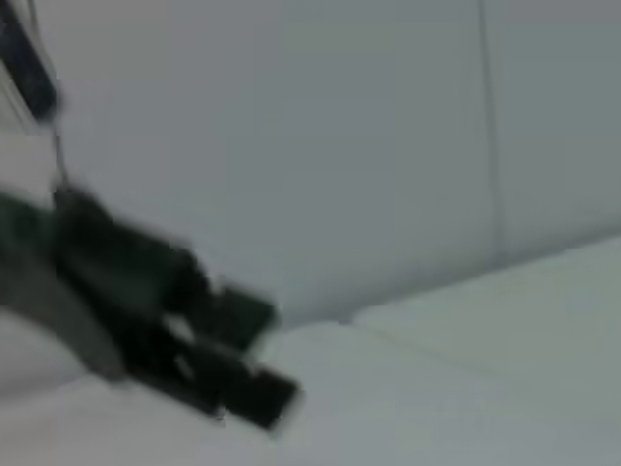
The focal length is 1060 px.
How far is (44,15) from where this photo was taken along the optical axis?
802mm

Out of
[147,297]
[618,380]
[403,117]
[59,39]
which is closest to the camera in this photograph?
[147,297]

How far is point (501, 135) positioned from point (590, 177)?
0.398 feet

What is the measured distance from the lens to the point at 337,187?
3.046 feet

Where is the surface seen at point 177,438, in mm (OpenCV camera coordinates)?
(-84, 131, 696)

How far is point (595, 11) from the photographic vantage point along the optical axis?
1.019 metres

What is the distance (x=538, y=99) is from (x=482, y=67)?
74mm

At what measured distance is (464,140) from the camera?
0.980 m

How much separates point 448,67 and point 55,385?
0.430m

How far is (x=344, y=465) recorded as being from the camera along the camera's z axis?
612 millimetres

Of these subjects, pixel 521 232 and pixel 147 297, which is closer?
pixel 147 297

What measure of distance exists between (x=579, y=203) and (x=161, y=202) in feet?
1.424

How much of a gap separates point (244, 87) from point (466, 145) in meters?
0.228

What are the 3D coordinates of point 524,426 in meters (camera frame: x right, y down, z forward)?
(0.127, 0.115, 0.627)

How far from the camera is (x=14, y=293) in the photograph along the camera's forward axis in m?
0.414

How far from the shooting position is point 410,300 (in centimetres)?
93.1

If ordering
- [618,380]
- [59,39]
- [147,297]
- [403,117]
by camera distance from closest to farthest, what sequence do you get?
[147,297], [618,380], [59,39], [403,117]

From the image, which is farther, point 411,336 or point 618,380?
point 411,336

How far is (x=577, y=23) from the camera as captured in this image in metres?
1.013

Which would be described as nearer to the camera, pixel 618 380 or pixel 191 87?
pixel 618 380

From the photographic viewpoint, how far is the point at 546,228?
41.12 inches

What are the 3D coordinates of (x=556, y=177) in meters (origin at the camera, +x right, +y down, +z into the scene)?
(0.242, -0.055, 1.037)

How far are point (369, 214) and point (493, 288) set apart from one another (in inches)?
5.02
